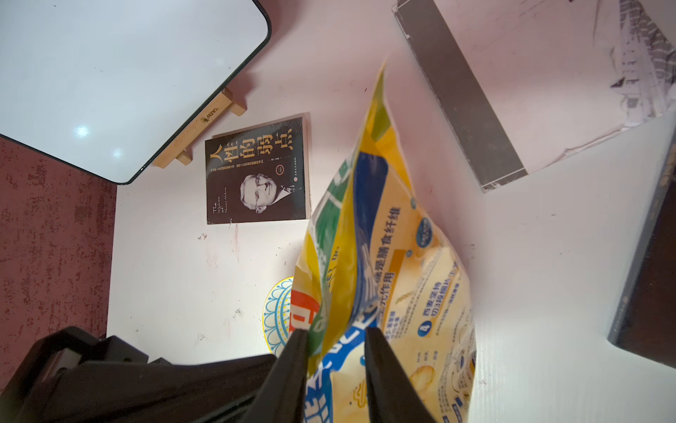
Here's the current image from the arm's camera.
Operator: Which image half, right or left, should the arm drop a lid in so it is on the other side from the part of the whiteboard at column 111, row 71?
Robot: right
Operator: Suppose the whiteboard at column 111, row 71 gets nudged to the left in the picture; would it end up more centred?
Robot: no
